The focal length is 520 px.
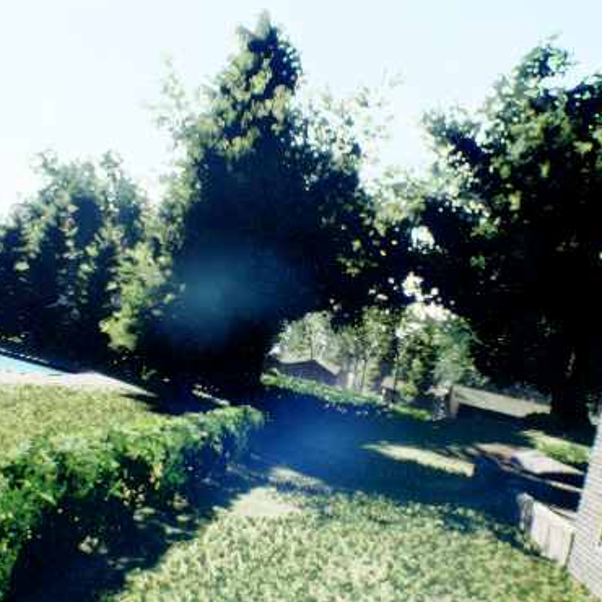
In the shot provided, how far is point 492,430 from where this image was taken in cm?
3859

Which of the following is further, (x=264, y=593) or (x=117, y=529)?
(x=117, y=529)

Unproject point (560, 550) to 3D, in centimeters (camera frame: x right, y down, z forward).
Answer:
(558, 547, 1135)

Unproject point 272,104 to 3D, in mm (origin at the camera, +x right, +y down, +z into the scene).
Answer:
(-1480, -8978, 25491)

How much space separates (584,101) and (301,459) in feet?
123

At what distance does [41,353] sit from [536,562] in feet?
132

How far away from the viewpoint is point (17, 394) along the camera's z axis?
19764 millimetres

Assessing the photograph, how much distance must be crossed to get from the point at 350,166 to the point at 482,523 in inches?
796

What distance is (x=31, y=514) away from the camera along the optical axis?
5932 mm

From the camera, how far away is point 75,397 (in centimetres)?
2303

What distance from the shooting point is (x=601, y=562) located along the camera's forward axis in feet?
31.9

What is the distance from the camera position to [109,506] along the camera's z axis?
815 centimetres

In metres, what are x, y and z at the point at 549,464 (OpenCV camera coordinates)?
(14.00, 9.48, 30.33)

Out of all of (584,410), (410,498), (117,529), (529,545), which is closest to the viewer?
(117,529)

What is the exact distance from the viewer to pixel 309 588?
25.8 ft

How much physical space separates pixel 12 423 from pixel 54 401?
551 cm

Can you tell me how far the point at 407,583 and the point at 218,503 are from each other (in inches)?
215

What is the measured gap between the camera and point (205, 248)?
1233 inches

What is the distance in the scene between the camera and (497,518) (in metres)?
14.9

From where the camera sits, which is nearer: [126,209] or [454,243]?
[454,243]

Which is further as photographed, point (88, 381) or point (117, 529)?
point (88, 381)

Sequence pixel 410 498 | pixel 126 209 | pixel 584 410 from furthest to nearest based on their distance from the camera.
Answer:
pixel 126 209 → pixel 584 410 → pixel 410 498

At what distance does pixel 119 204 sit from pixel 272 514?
2631 inches
